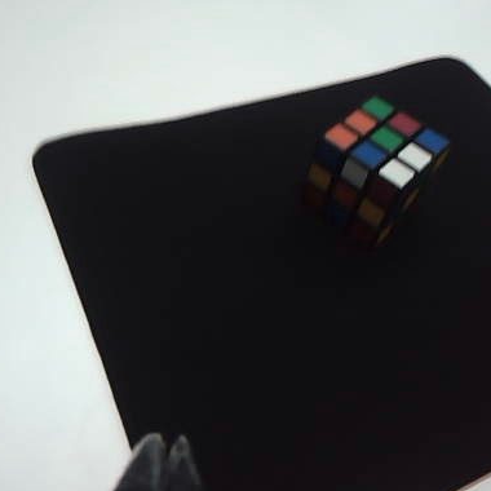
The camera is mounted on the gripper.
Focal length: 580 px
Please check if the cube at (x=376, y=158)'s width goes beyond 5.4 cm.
Yes.
